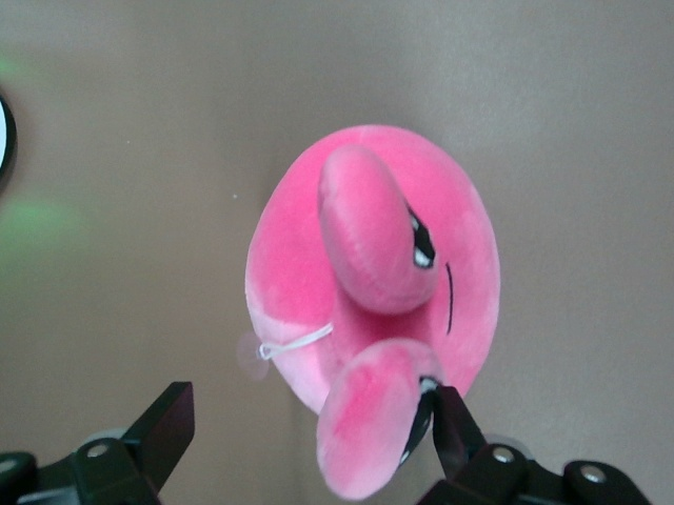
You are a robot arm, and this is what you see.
**Question:** Is the separation between the spot at (527,314) and the camera under 100 mm? (yes/no)
**Answer:** No.

**Question:** Is the separation between the spot at (549,320) and the camera under 400 mm? (yes/no)
**Answer:** Yes.

**Question:** Is the separation between the spot at (283,403) and the camera under 200 mm? (yes/no)
**Answer:** No.

